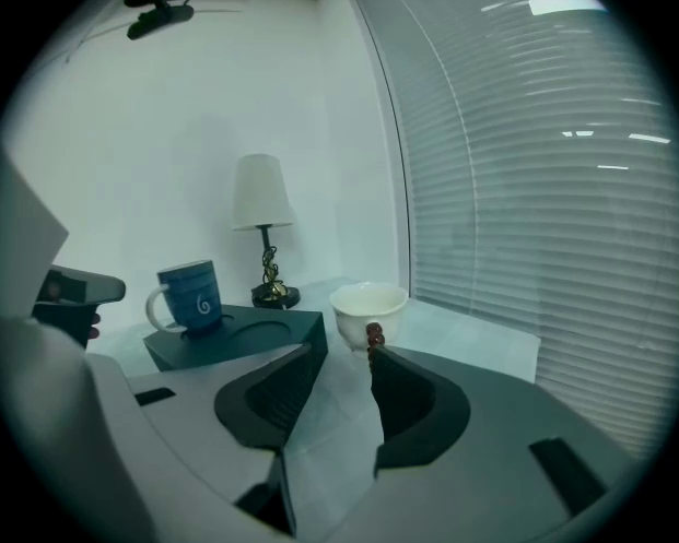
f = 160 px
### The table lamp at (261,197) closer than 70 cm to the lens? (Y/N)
Y.

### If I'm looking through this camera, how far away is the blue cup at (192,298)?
15.6 cm.

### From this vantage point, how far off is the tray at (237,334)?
17.7 cm.

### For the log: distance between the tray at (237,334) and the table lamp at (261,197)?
28.8 cm.

